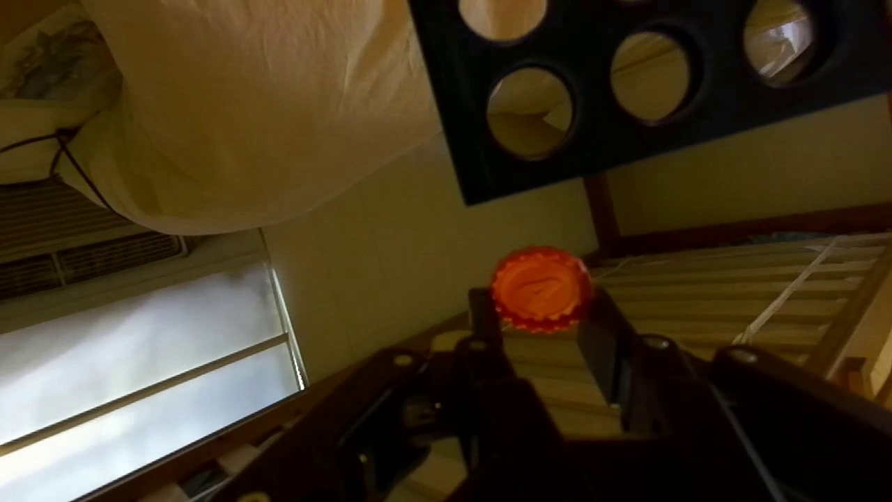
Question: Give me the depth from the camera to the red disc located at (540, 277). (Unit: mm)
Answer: 159

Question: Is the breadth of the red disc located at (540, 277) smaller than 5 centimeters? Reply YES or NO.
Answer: YES.

